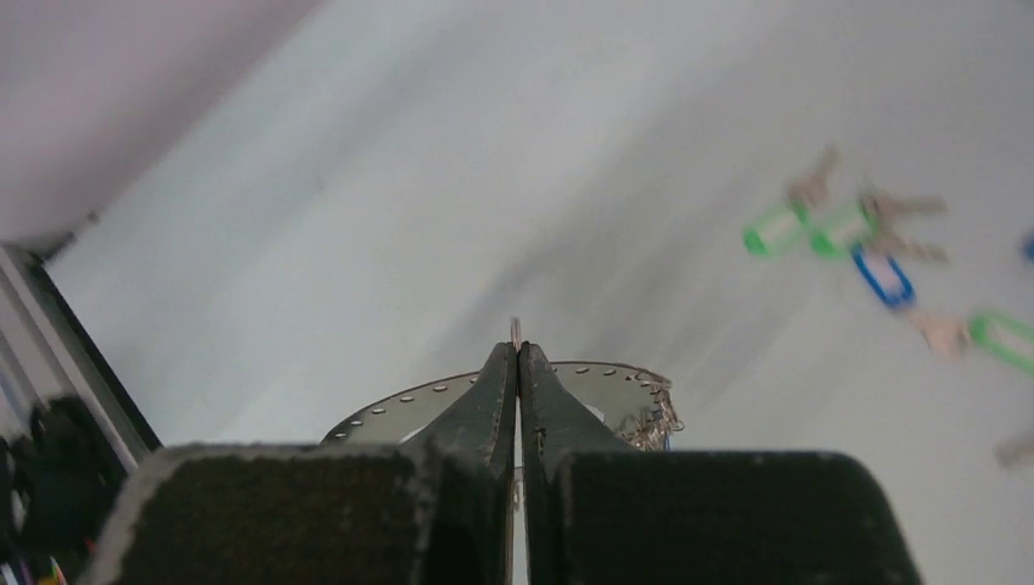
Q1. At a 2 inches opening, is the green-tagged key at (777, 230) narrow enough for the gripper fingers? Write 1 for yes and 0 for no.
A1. 1

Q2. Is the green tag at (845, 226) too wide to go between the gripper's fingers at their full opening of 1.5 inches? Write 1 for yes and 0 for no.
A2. 0

